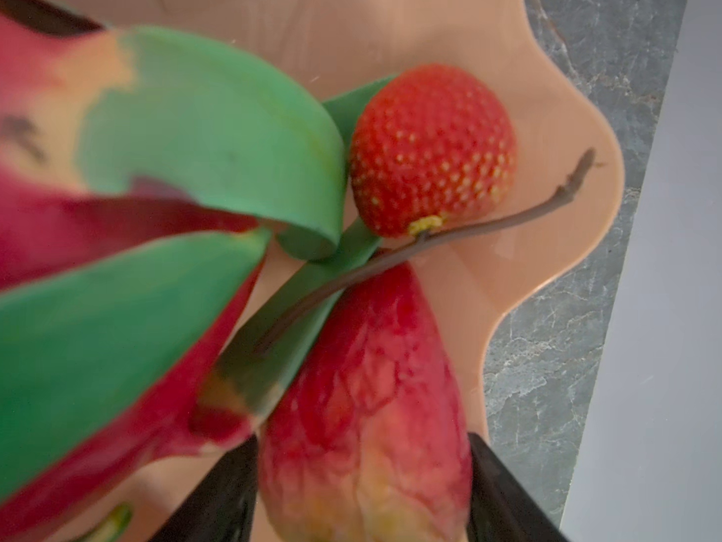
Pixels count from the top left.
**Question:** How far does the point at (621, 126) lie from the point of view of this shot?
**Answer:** It's roughly 7 in from the lens.

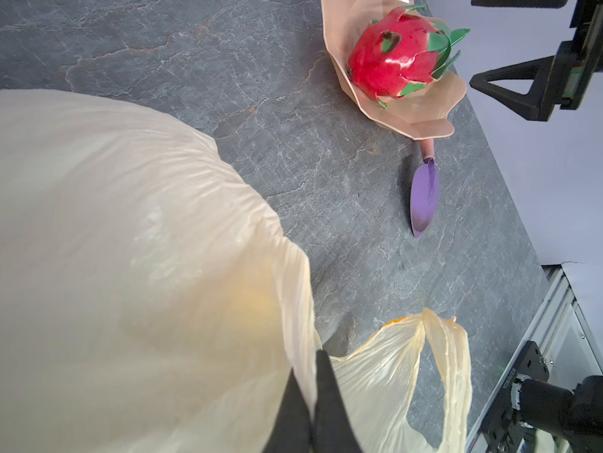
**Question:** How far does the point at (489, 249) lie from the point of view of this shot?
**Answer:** It's roughly 18 in from the lens.

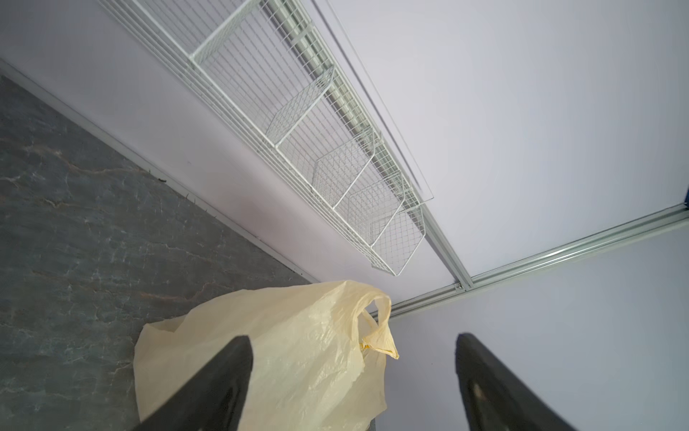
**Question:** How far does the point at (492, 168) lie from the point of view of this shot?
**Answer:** It's roughly 20 in from the lens.

